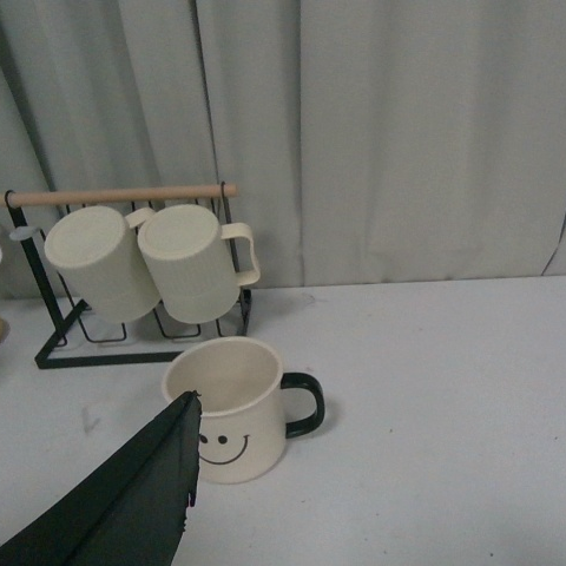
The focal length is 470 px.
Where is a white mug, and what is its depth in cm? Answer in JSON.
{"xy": [91, 244], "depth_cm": 41.9}
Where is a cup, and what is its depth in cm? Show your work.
Pixel: (235, 372)
Opposite edges: (218, 338), (274, 463)
Size in the image = √((274 - 218)² + (463 - 338)²) = 137 px
True size ≈ 11.5 cm
Depth = focal length · true size / size in the image = 470 · 11.5 / 137 = 39.5 cm
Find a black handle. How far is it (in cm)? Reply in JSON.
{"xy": [293, 380], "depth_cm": 38.0}
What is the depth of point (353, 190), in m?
0.550
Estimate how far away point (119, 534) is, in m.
0.069
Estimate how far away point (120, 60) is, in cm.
47.1
